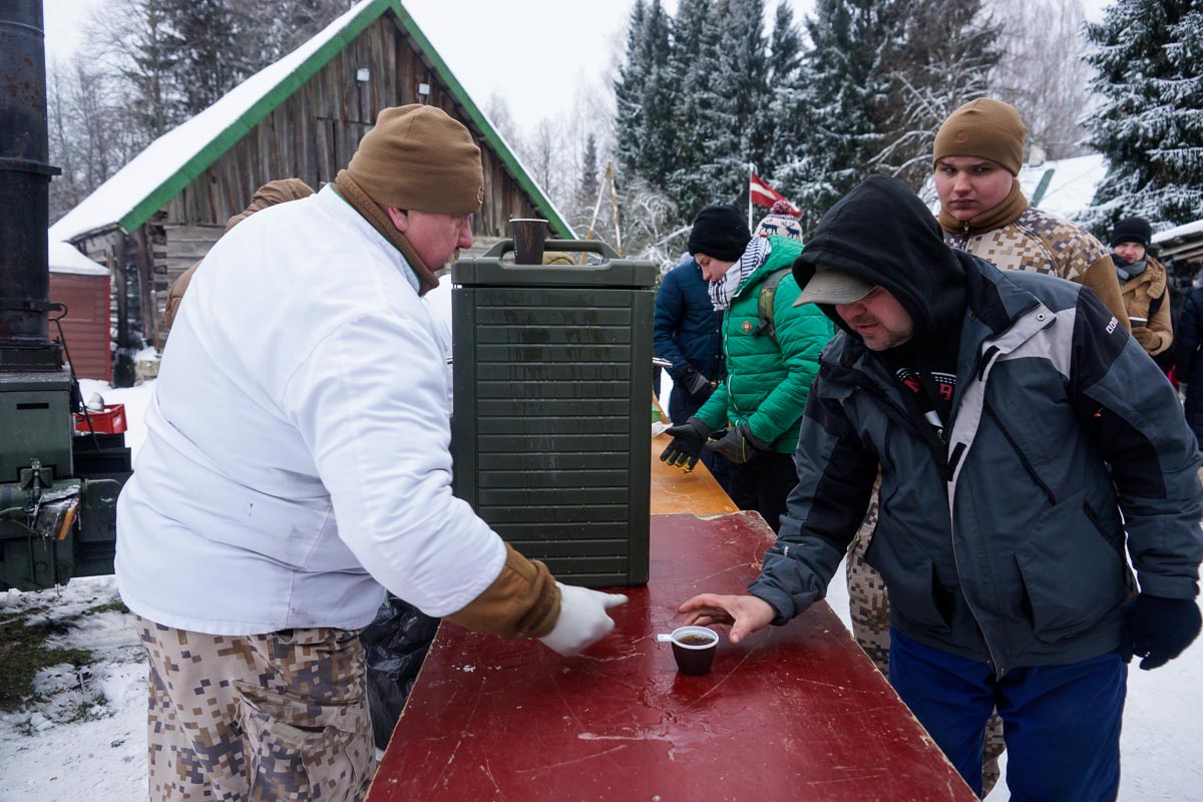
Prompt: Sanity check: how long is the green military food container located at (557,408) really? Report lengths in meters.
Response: 0.59 m

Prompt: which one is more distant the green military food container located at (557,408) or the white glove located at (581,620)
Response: the green military food container

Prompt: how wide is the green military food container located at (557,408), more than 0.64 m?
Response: no

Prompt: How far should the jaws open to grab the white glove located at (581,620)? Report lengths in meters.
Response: 0.11 m

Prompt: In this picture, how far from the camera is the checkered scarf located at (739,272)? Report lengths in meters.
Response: 3.08 m

